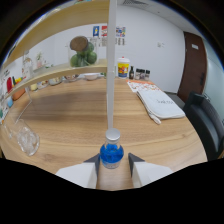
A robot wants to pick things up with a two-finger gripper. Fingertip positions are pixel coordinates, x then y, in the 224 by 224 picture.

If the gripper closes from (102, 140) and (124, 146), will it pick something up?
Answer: Yes

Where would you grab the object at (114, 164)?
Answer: [[99, 145], [125, 150]]

